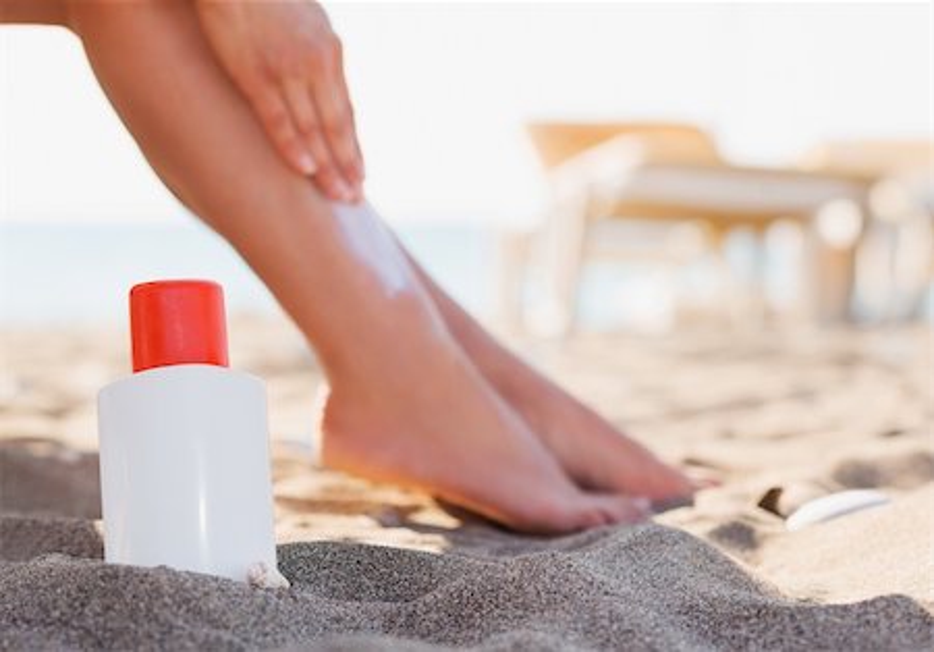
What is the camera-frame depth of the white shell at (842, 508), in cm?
93.1
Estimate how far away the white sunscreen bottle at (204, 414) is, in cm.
59.7
